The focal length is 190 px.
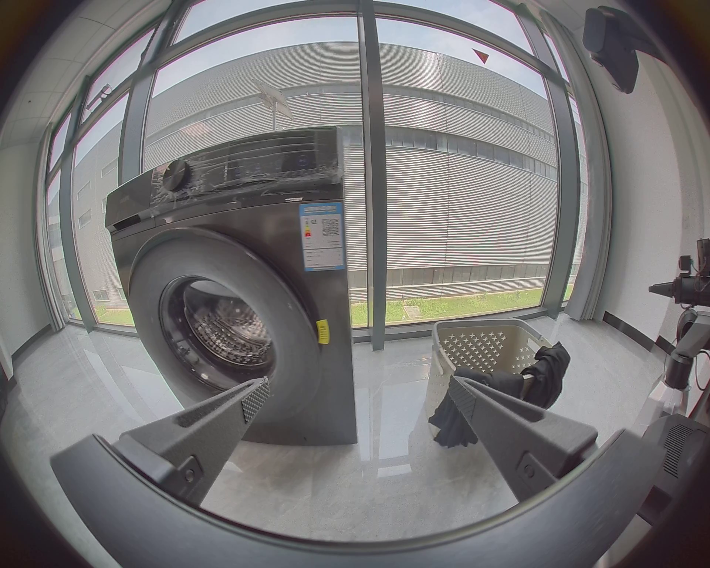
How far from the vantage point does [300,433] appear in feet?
1.558

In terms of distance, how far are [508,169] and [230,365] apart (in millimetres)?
1637

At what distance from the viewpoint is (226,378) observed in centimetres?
41.5

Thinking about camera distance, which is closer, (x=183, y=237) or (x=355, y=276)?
(x=183, y=237)

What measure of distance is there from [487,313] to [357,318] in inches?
36.79

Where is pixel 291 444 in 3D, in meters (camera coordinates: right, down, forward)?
(-0.207, 0.528, 0.499)

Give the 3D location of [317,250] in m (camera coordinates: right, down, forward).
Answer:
(-0.061, -0.054, 0.305)

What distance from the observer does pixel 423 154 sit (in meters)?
0.830

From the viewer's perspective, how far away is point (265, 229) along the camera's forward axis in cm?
28.6

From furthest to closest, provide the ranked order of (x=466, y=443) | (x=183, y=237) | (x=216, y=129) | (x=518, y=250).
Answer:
1. (x=518, y=250)
2. (x=216, y=129)
3. (x=466, y=443)
4. (x=183, y=237)

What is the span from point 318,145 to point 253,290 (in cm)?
24.7

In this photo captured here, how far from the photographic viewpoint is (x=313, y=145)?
0.250 meters

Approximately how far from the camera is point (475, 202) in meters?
0.928

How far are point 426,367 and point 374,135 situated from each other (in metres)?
1.077

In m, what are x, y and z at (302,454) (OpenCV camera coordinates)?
(-0.170, 0.561, 0.487)

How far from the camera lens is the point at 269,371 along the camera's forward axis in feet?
1.347

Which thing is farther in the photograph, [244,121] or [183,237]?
[244,121]

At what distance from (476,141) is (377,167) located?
0.672m

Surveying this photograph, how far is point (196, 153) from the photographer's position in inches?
9.21

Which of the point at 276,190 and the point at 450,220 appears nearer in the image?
the point at 276,190

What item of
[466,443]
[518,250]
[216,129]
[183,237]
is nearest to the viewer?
[183,237]

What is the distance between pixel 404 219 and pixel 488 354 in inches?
28.87

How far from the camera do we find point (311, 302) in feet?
1.102
